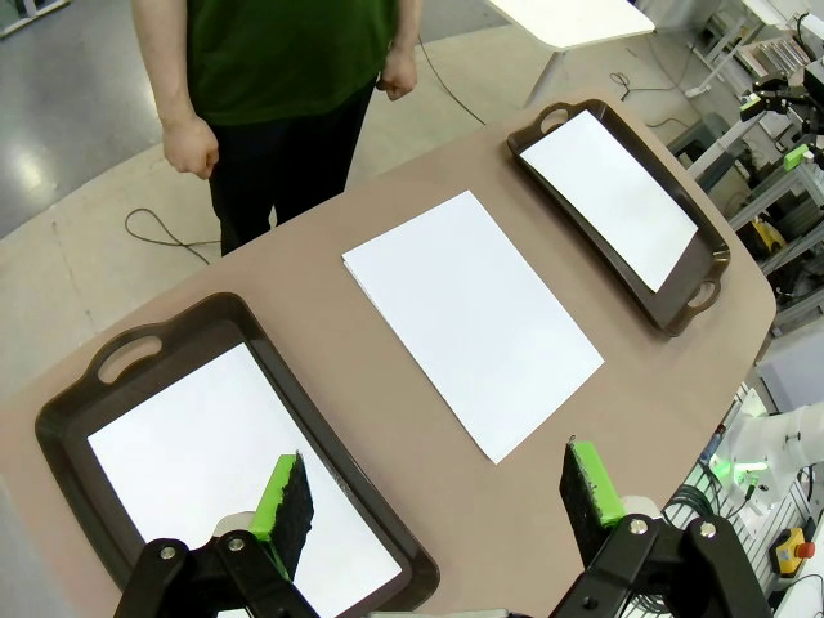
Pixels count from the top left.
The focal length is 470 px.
real length of the paper near column 482, row 325? Answer in a sentence.
Physically, the paper near column 482, row 325 is about 302 millimetres in length.
Which has the lower depth value, the tray near column 690, row 289 or the paper near column 482, row 325? Answer in a sentence.
Looking at the tray near column 690, row 289 and the paper near column 482, row 325, what sits nearer the lens is the paper.
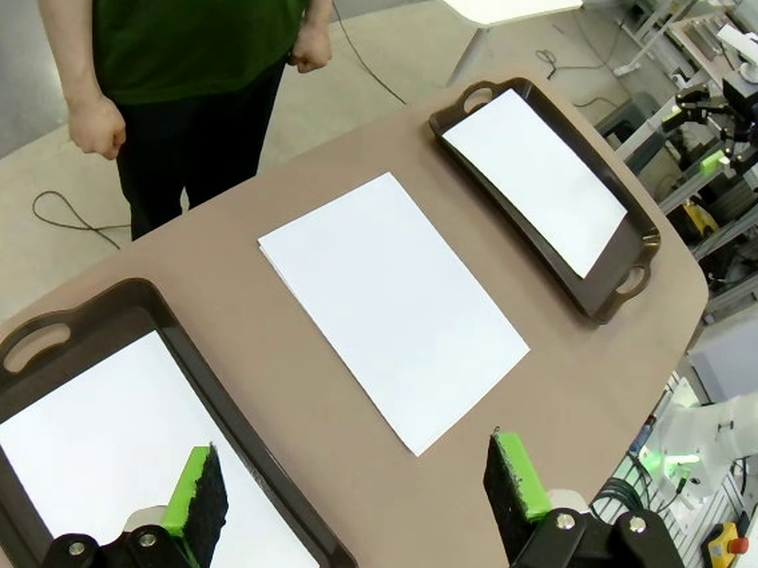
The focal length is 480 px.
Which has the lower depth value, the tray near column 619, row 274 or the paper near column 403, row 312? Answer in a sentence.
Looking at the tray near column 619, row 274 and the paper near column 403, row 312, what sits nearer the lens is the paper.
